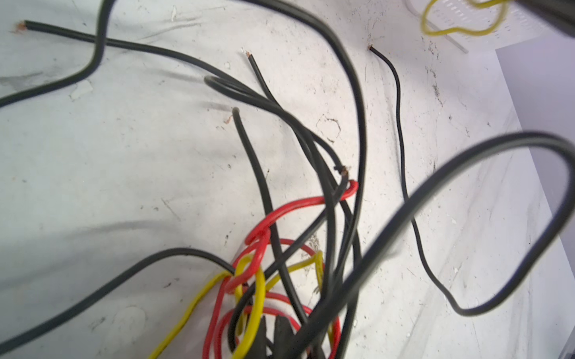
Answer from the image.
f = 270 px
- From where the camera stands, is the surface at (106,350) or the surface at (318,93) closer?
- the surface at (106,350)
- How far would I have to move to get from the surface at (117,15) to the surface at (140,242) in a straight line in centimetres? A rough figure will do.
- roughly 10 centimetres
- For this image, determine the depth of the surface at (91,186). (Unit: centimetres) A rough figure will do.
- roughly 10 centimetres
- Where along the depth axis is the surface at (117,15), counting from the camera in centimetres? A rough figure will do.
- roughly 12 centimetres
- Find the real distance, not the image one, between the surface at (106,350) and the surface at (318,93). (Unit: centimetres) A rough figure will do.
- roughly 18 centimetres
